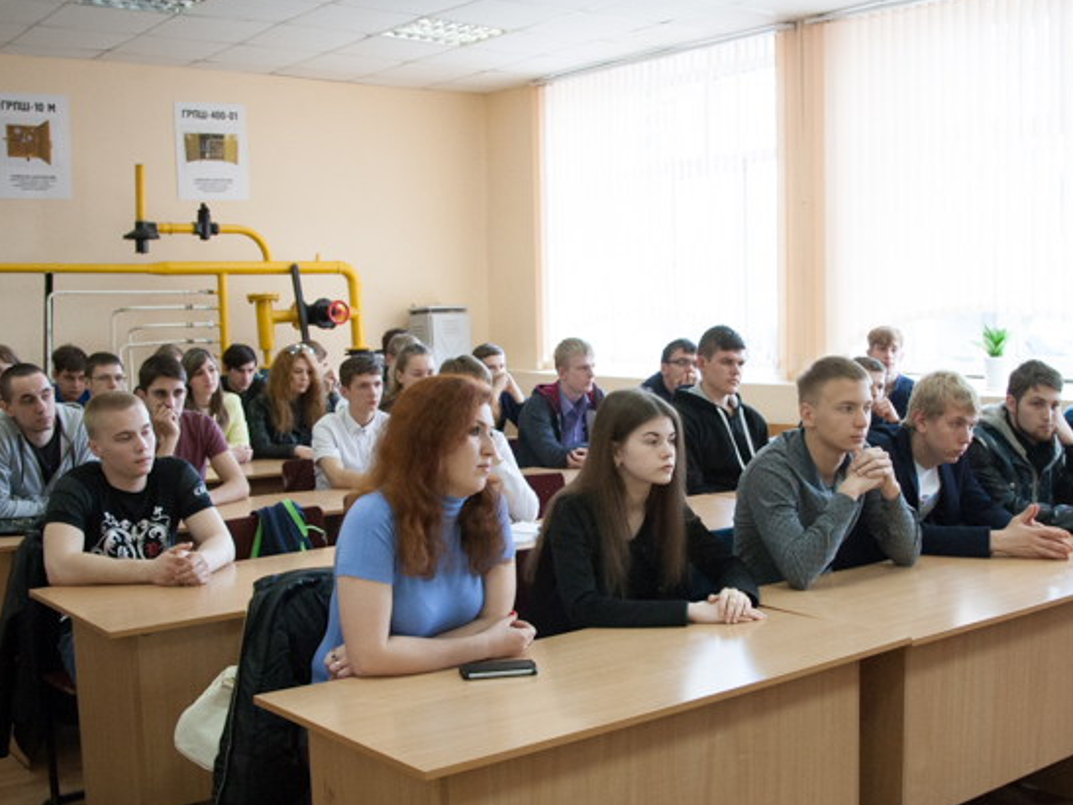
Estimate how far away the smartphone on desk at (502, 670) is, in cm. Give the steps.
Endpoints: (458, 671), (536, 666)
Physical size ≈ 15.5 cm
Size in pixels = √((536 - 458)² + (671 - 666)²) = 78 px
Focal length ≈ 1220 px
Distance from the camera = focal length · physical size / size in pixels = 1220 · 15.5 / 78 = 242.4 cm
